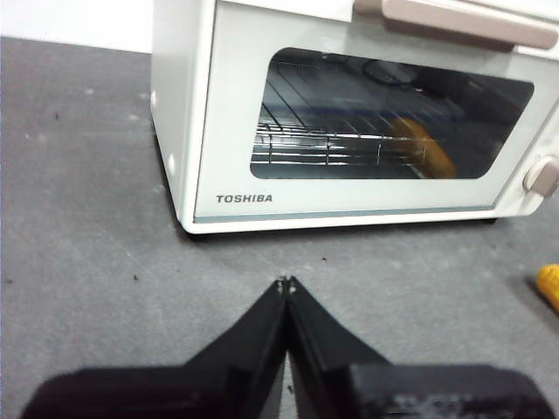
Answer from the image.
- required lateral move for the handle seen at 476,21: Right.
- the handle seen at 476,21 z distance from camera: 0.216 m.
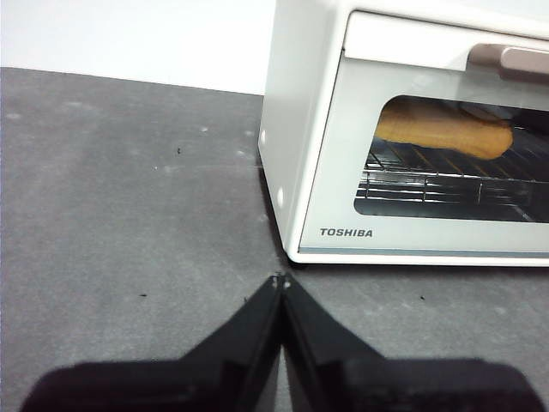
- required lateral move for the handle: Right.
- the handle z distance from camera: 0.204 m.
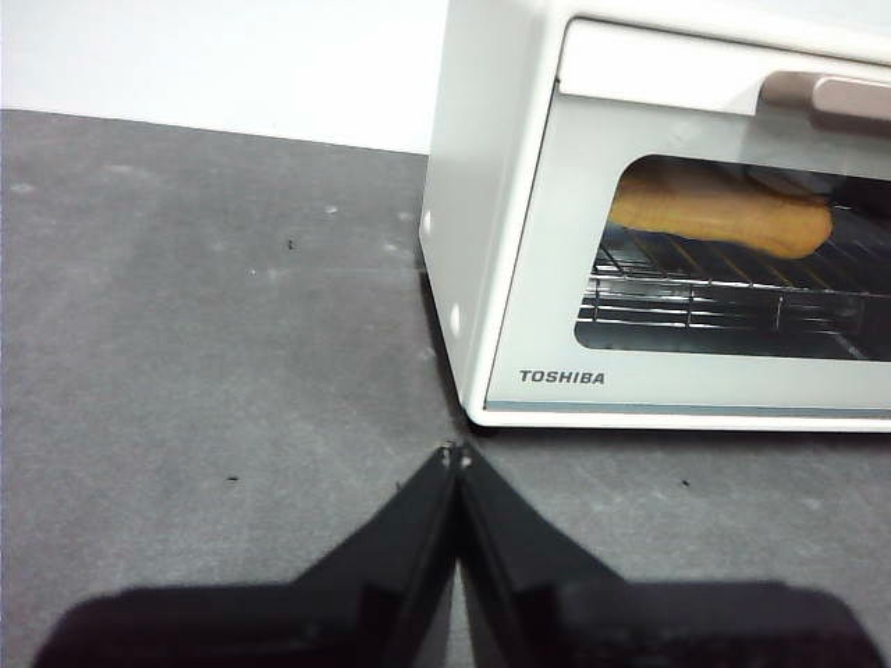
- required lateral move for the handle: Right.
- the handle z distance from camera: 0.204 m.
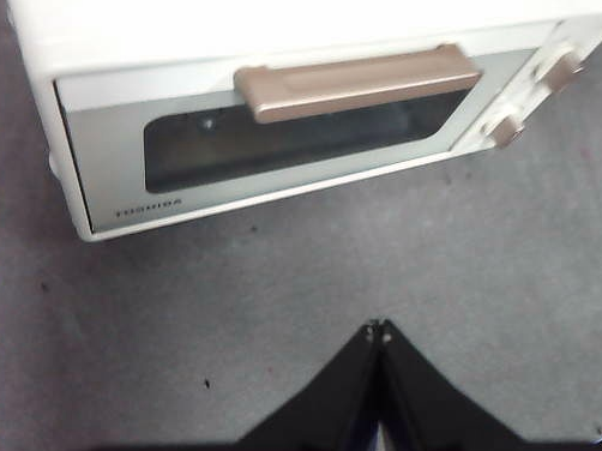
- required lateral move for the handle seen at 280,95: Left.
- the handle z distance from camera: 0.257 m.
